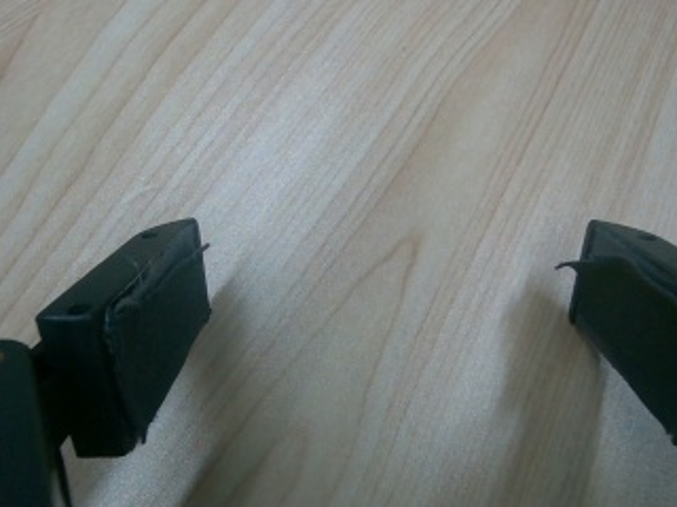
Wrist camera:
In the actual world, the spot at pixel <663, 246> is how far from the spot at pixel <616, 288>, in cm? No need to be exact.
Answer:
My estimate is 1 cm.
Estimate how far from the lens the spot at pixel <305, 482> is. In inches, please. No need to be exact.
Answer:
About 3 in.
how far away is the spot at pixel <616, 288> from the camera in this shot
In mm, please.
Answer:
Estimated at 76 mm.
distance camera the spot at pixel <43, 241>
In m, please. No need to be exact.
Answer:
The camera is 0.11 m from the spot at pixel <43, 241>.
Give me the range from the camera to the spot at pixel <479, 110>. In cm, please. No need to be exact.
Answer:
Depth: 12 cm.
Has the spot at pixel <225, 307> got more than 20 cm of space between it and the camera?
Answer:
No
